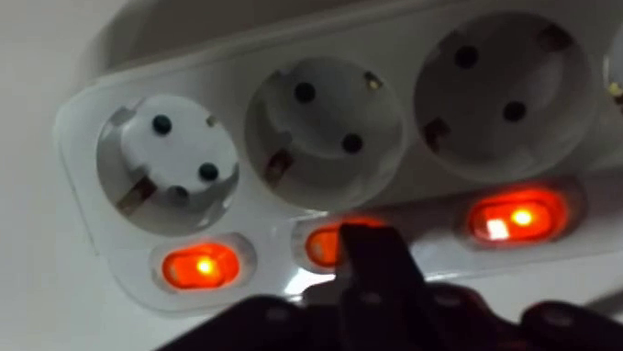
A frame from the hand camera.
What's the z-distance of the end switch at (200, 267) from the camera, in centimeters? 19 cm
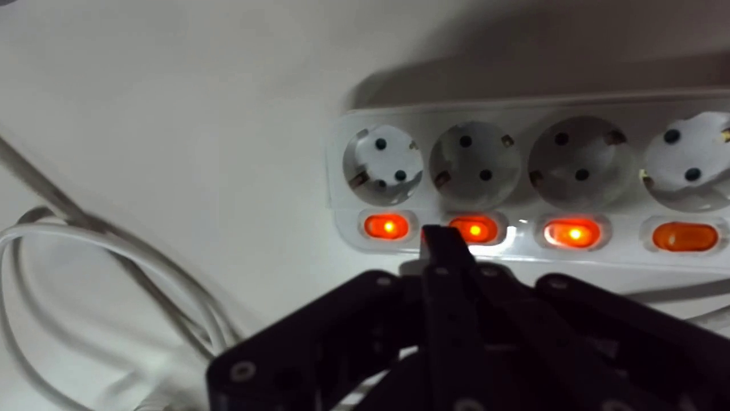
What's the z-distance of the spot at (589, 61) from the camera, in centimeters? 20 cm
